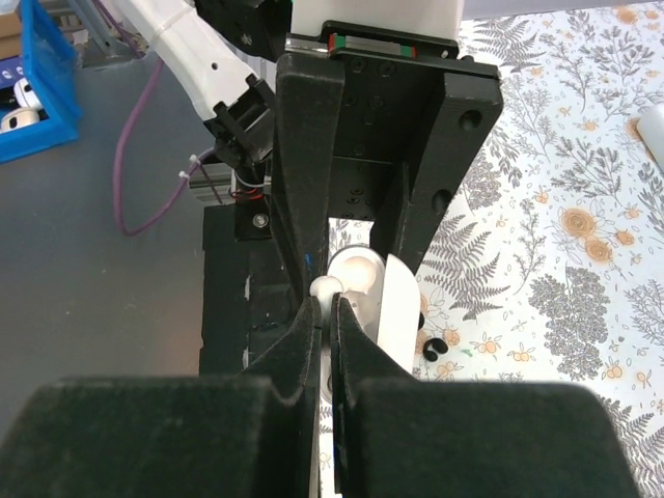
- Identify whichever of pixel (423, 347) and the lid at (399, 306) lies farther from the camera.
a: pixel (423, 347)
b: the lid at (399, 306)
- a
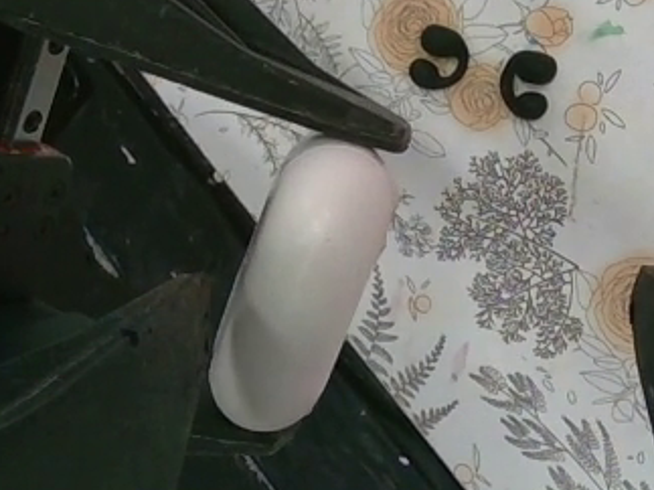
- Identify whichever of pixel (25, 106) and pixel (491, 438) lies farther from the camera.
a: pixel (25, 106)
b: pixel (491, 438)
- b
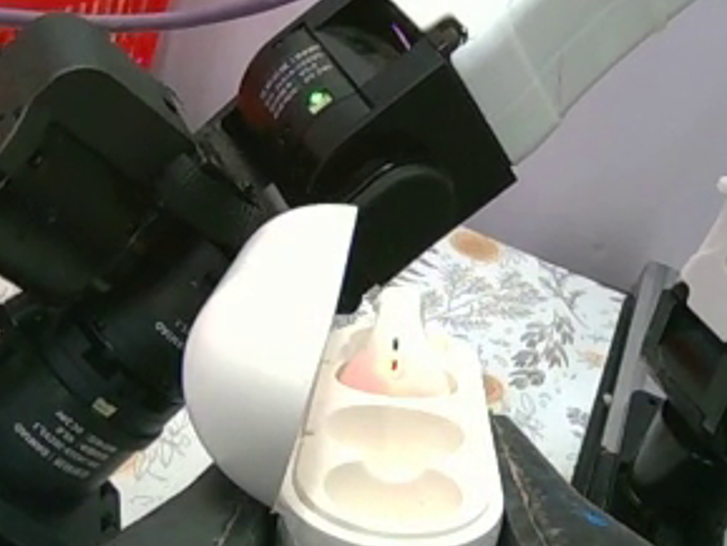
- Identify whichever of pixel (179, 49) and the case at (371, 459) lies farther from the camera.
a: the case at (371, 459)
b: pixel (179, 49)
- b
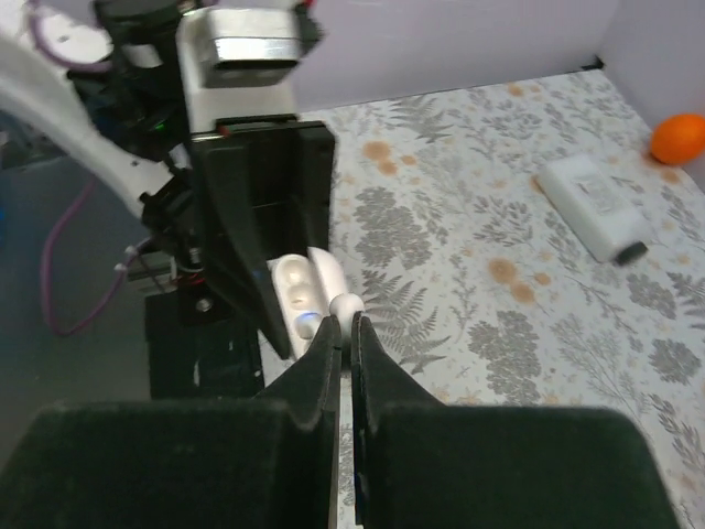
- Identify whichever of pixel (207, 381) and pixel (678, 89) lies farther from the camera.
a: pixel (678, 89)
b: pixel (207, 381)
- a
